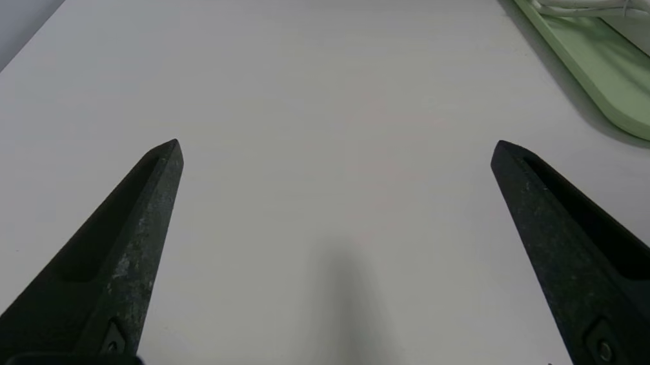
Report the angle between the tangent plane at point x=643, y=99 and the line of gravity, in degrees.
89
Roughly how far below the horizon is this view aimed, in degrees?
50
